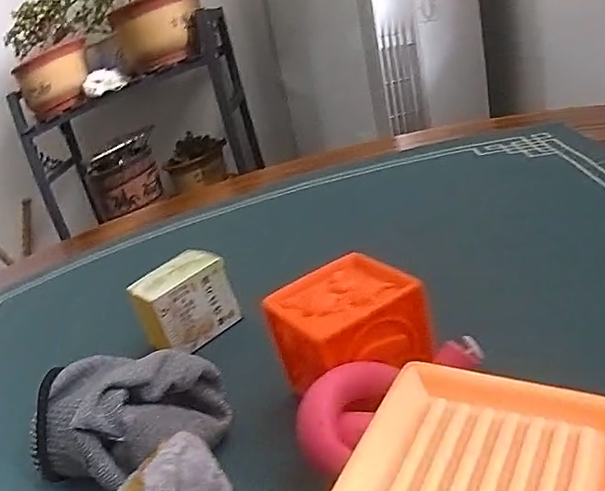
> How big is the depth gap between the spot at pixel (x=2, y=243) and the spot at pixel (x=98, y=95) in meters? Round it. Just the number.
0.51
> How big is the depth gap between the spot at pixel (x=593, y=10) and the spot at pixel (x=160, y=238) in meters? Round it. Just the number.
0.27
> How big is the depth gap between the spot at pixel (x=102, y=265) and the spot at pixel (x=296, y=346) in meters? Round it. Just the number.
0.33
> The spot at pixel (x=592, y=367) — depth in meters? Round it. Just the number.
0.23
